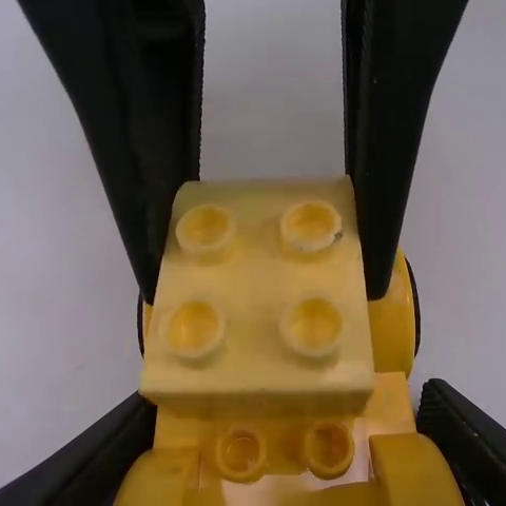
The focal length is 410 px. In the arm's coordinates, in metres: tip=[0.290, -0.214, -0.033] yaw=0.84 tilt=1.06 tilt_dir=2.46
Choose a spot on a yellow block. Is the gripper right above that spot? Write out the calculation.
Yellow block: pixel (258, 332)
Going straight down, the gripper lands at: (292, 406)
Error right in the image ≈ -0.003 m
Error up in the image ≈ 0.002 m
Image right, in the arm's axes = (cos(yaw), sin(yaw)) = (cos(0.84), sin(0.84)) = (0.667, 0.745)
Image up, in the arm's axes = (-sin(yaw), cos(yaw)) = (-0.745, 0.667)
Move = error right × image right + error up × image up = -0.003 × (0.667, 0.745) + 0.002 × (-0.745, 0.667) = (-0.003, -0.001) m
Target = tip + move = (0.290, -0.214) + (-0.003, -0.001) = (0.287, -0.215) m
Length of the move = √((-0.003)² + (-0.001)²) = 0.003 m
Lined up (within 0.02 m)? 0.003 < 0.02, so yes
